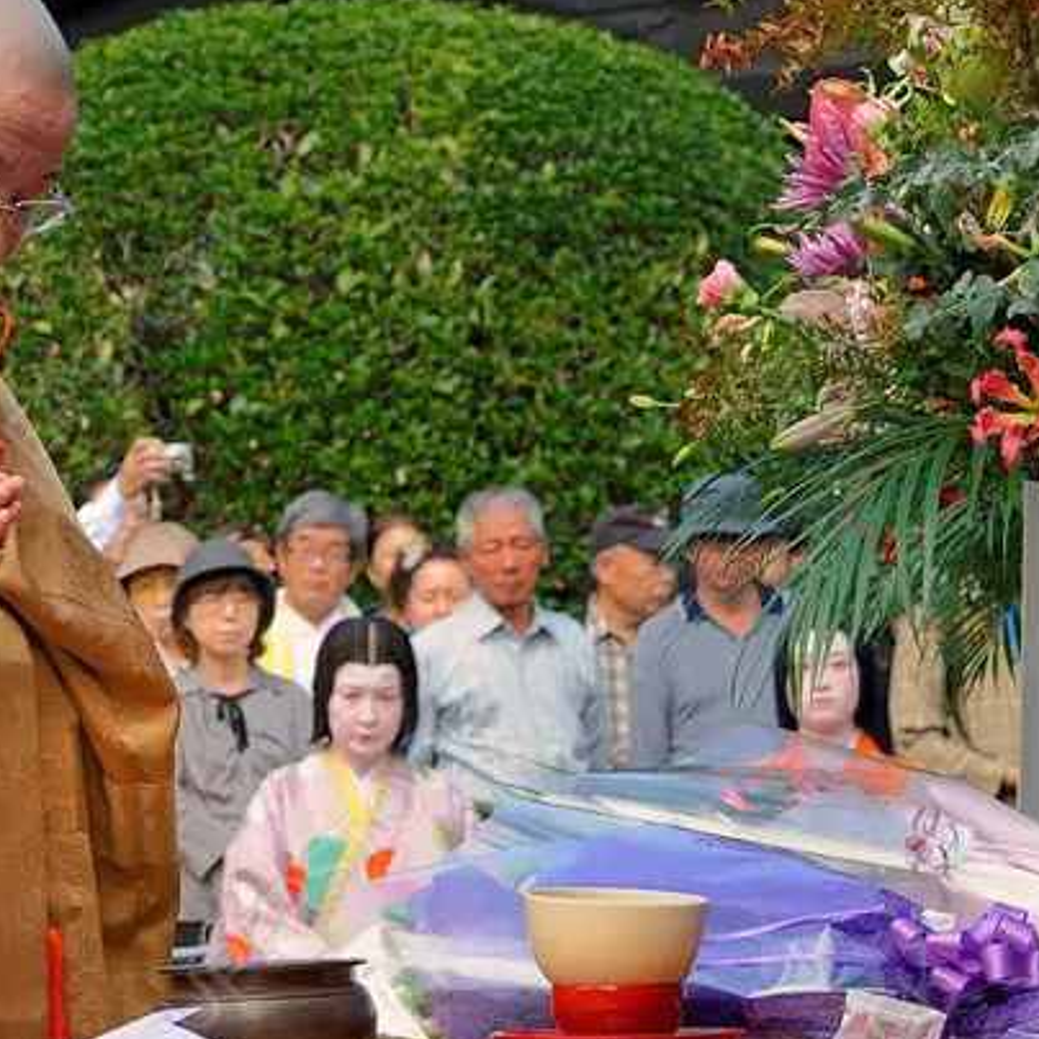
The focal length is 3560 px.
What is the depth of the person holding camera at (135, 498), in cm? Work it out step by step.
Endpoints: (188, 444), (93, 547)
Real span ≈ 34.0 cm
Apparent span = √((188 - 93)² + (547 - 444)²) = 140 px
Depth = focal length · real span / apparent span = 3560 · 34.0 / 140 = 864.6 cm
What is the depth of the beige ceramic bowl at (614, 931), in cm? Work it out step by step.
Endpoints: (526, 935), (703, 935)
Real span ≈ 15.8 cm
Apparent span = 703 - 526 = 177 px
Depth = focal length · real span / apparent span = 3560 · 15.8 / 177 = 317.8 cm
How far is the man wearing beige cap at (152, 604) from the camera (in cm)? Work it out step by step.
Endpoints: (184, 527), (169, 678)
Real span ≈ 37.9 cm
Apparent span = √((184 - 169)² + (678 - 527)²) = 152 px
Depth = focal length · real span / apparent span = 3560 · 37.9 / 152 = 887.7 cm
